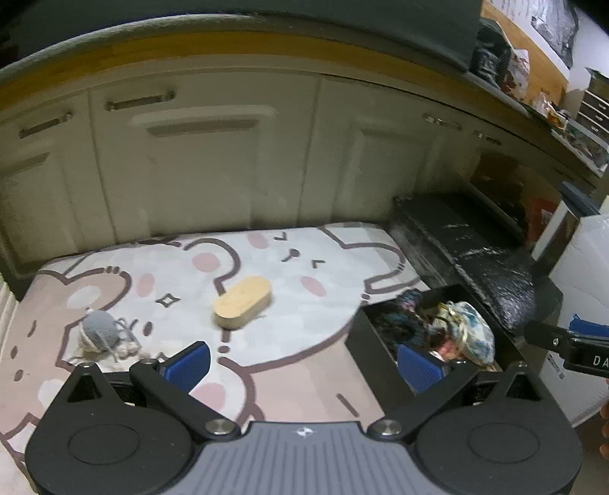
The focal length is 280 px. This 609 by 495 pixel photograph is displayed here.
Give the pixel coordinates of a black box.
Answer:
(381, 335)

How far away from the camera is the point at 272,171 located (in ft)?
1.464

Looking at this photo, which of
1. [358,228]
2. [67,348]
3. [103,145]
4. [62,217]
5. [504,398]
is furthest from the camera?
[358,228]

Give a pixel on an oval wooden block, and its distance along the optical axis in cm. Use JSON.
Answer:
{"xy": [244, 302], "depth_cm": 35.7}

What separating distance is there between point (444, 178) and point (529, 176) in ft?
1.237

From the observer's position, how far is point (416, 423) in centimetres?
6.2

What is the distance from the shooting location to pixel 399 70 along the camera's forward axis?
1.118ft

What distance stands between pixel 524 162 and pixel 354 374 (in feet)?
2.574

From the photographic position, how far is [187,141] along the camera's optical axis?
362 millimetres

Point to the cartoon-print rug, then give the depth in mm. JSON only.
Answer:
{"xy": [288, 267], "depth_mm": 451}

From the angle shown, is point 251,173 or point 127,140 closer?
point 127,140

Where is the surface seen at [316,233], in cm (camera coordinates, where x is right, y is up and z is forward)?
(2.4, 8.1, 51.8)

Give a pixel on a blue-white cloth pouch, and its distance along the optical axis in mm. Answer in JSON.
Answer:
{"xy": [470, 330], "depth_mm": 296}

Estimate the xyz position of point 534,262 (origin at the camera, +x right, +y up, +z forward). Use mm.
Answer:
(469, 32, 438)

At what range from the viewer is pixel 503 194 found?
2.063 feet

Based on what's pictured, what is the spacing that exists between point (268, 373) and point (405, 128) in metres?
0.469

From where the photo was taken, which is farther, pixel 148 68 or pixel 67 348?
pixel 67 348

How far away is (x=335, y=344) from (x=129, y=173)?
0.397m

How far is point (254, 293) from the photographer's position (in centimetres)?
37.2

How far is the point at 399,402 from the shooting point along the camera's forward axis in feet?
0.856

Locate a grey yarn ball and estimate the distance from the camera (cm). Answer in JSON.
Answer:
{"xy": [100, 330], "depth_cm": 26.8}

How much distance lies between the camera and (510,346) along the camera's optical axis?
1.004 ft
